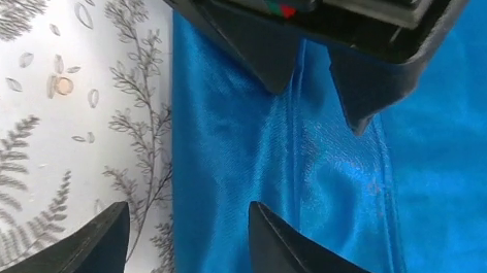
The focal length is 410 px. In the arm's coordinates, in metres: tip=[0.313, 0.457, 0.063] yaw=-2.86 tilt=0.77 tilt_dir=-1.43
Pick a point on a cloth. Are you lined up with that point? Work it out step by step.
Cloth: pixel (414, 200)
Spot straight below the gripper: (178, 192)
Offset right in the picture ≈ 0.123 m
Offset up in the picture ≈ -0.009 m
Picture right, in the arm's axes = (cos(yaw), sin(yaw)) = (cos(-2.86), sin(-2.86)) = (-0.961, -0.278)
Picture up, in the arm's axes = (-sin(yaw), cos(yaw)) = (0.278, -0.961)
Move = offset right * picture right + offset up * picture up = 0.123 * (-0.961, -0.278) + (-0.009) * (0.278, -0.961) = (-0.121, -0.026) m
Goal = tip + move = (0.313, 0.457) + (-0.121, -0.026) = (0.192, 0.431) m
Length of the move = sqrt((-0.121)^2 + (-0.026)^2) = 0.124 m
Lined up (within 0.02 m)? 0.124 >= 0.02, so no
